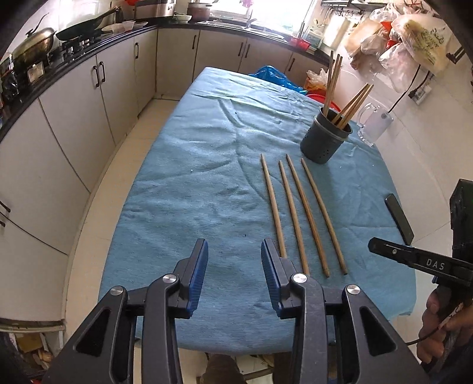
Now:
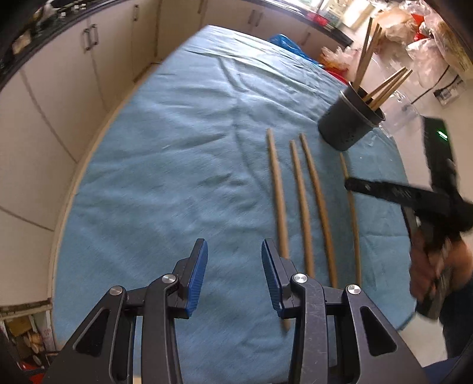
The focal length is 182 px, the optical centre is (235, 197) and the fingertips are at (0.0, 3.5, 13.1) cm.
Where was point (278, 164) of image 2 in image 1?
[270, 178]
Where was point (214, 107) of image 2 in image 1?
[220, 141]
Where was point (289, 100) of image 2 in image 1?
[276, 130]
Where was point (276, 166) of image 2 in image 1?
[269, 179]
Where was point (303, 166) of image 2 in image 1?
[290, 179]
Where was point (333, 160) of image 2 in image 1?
[314, 172]
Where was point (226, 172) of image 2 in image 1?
[234, 185]
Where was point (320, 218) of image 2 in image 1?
[306, 214]
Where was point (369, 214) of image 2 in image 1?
[351, 210]
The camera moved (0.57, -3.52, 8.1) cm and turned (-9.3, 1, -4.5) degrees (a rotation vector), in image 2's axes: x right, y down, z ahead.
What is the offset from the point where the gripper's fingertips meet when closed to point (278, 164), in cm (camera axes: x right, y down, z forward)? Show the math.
In image 1: (270, 178)
Lens distortion: too large to triangulate
Depth ~ 21.4 cm
Right of the camera ~ 5.3 cm
Down from the camera ~ -4.0 cm
Offset = (right, down, depth) - fingertips = (5.3, -4.0, 21.4) - (0.0, 3.5, 13.1) = (5.3, -7.5, 8.3) cm
Between the fingers? no
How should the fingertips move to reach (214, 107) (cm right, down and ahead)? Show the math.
In image 1: (220, 141)
Lens distortion: small
Corrected for the turn = (220, 141) rotated by (9.3, -1, 4.5) degrees = (222, 105)
Shift in x = 222 - 214 = 8 px, too small to triangulate
Depth ~ 21.7 cm
Right of the camera ~ -2.8 cm
Down from the camera ~ -11.7 cm
Offset = (right, down, depth) - fingertips = (-2.8, -11.7, 21.7) - (0.0, 3.5, 13.1) = (-2.8, -15.2, 8.6) cm
Between the fingers? no
